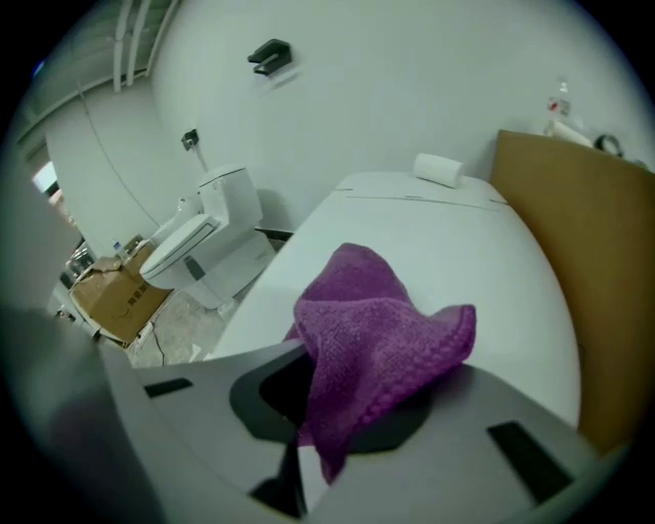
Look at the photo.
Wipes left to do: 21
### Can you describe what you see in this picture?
A gripper holds a purple cloth over a smooth white surface, with a white toilet and a cardboard box in the background against a pale wall.

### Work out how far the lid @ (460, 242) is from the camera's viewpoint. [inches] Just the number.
6.3

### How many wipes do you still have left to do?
21 wipes

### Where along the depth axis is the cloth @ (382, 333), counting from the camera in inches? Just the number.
2.5

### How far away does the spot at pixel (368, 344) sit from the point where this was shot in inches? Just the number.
2.5

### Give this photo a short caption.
Purple cloth in a gripper near a toilet

